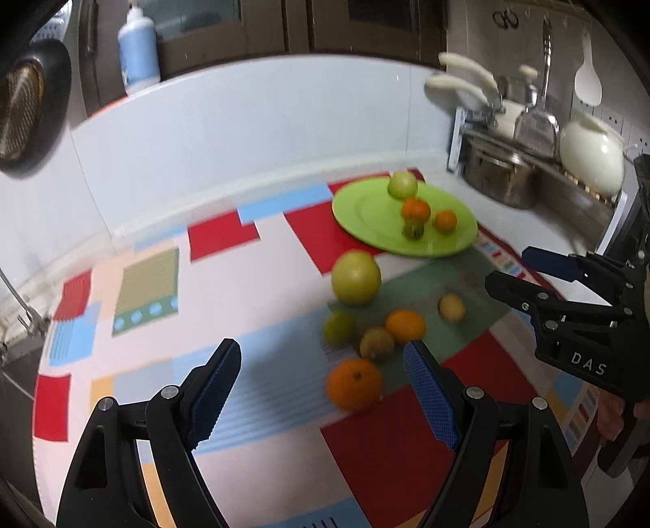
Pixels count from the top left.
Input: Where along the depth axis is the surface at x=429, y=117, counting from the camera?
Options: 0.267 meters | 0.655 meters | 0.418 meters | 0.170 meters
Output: 0.418 meters
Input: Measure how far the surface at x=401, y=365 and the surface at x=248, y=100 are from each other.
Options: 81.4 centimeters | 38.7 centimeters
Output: 38.7 centimeters
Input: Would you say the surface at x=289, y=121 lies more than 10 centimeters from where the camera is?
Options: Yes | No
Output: Yes
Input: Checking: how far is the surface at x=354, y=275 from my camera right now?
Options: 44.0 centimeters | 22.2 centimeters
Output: 22.2 centimeters
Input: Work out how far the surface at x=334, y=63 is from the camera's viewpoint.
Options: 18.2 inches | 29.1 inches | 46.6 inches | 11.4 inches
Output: 11.4 inches
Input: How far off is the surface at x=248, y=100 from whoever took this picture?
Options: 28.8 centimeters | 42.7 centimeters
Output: 28.8 centimeters
